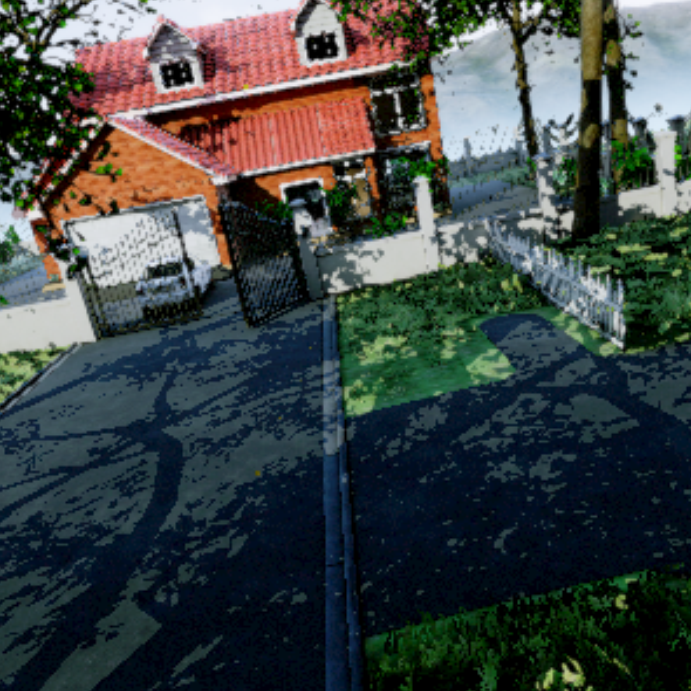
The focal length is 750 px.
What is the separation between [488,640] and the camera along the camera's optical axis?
18.8 feet

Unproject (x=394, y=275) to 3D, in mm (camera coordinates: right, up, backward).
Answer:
(1381, 1871, -20747)

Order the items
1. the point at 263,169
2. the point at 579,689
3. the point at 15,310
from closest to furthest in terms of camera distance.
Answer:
the point at 579,689
the point at 15,310
the point at 263,169

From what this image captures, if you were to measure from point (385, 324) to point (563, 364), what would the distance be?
17.5ft

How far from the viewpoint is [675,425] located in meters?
8.62

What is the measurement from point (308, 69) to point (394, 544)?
91.8 ft

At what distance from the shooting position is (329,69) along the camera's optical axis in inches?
1245

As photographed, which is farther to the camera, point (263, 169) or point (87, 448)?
point (263, 169)

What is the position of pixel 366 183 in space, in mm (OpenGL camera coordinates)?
(920, 6501, -31300)

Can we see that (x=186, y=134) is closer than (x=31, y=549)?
No

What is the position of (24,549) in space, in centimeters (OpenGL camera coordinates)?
(-387, -249, -913)

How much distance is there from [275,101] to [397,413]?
80.0ft

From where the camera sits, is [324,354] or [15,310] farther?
[15,310]

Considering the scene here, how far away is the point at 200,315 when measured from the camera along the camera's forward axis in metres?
20.8

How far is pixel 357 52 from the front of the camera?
106 ft

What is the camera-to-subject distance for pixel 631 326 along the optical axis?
490 inches

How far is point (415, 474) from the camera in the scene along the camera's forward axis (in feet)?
29.2

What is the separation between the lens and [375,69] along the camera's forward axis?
31.6 m

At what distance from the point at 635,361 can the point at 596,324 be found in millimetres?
1768

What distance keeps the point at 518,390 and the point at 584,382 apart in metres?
0.93

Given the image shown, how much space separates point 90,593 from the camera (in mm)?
7789

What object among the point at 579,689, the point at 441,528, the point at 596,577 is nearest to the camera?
the point at 579,689

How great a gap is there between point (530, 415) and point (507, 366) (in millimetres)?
2187
